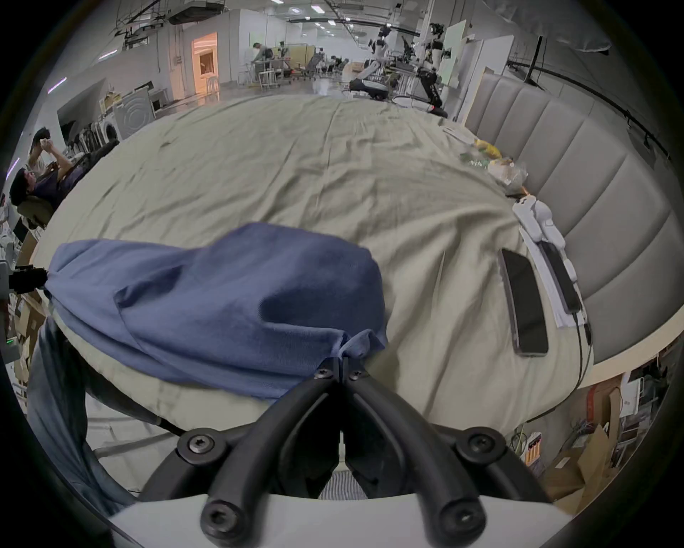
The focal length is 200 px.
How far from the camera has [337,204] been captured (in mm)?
256

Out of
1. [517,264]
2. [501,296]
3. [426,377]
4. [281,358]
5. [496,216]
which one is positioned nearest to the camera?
[281,358]

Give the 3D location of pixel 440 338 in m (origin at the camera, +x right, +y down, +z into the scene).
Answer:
(0.093, 0.060, 0.171)

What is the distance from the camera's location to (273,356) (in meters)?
0.12

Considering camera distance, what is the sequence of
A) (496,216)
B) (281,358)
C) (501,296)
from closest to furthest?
1. (281,358)
2. (501,296)
3. (496,216)

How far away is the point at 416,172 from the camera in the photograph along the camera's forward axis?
0.33 m

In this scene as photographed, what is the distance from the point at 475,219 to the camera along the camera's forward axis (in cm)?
27.6

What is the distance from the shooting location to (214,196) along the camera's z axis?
244 millimetres

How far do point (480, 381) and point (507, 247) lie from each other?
230 millimetres

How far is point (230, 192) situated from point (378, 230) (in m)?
0.22

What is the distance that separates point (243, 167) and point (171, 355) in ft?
0.99

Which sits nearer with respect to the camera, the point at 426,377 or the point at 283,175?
the point at 426,377

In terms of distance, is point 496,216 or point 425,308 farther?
point 496,216

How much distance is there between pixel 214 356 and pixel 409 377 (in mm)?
155

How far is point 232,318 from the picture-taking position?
0.405ft

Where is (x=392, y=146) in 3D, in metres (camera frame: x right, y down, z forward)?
(0.111, -0.286, 0.386)

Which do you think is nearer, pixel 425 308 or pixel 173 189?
pixel 425 308

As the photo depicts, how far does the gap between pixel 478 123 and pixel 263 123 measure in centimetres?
87.7

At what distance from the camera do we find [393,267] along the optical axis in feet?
0.68

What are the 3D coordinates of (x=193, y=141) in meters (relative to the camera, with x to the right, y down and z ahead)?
(-0.387, -0.348, 0.357)

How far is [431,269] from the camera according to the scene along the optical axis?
8.27 inches

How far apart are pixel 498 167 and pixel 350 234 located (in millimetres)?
481

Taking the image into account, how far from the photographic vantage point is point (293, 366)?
0.410 ft
